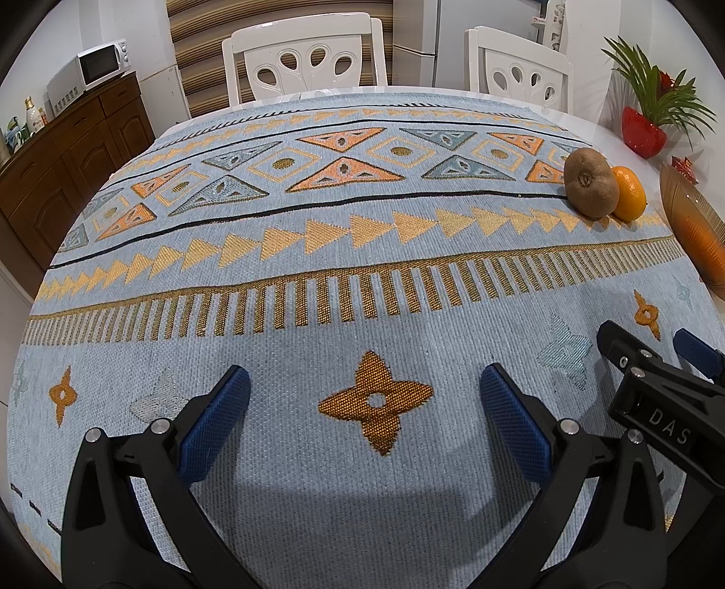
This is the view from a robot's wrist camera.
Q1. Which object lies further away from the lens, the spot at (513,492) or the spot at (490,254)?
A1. the spot at (490,254)

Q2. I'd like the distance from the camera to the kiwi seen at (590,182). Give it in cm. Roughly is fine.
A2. around 15 centimeters

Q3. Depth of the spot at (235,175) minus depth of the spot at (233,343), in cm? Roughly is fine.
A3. around 9 centimeters

